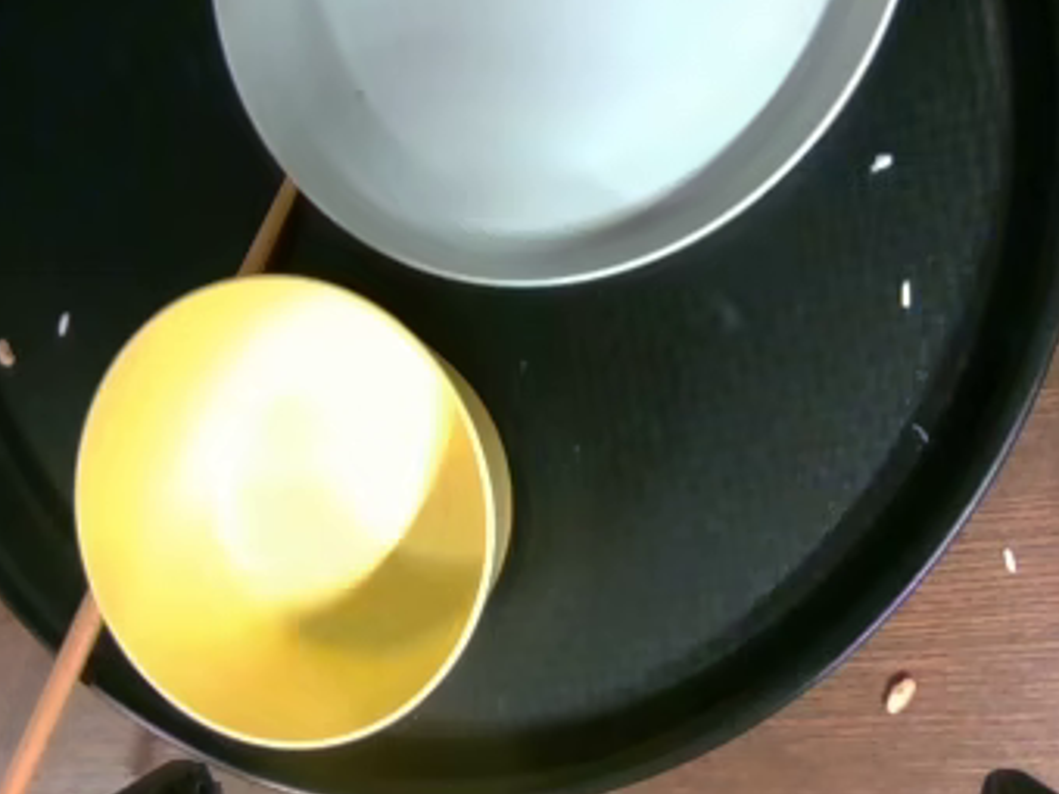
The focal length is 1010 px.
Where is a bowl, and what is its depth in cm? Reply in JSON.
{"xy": [291, 487], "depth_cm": 30.2}
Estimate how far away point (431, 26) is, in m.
0.281
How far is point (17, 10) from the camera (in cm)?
32.2
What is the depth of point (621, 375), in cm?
27.6
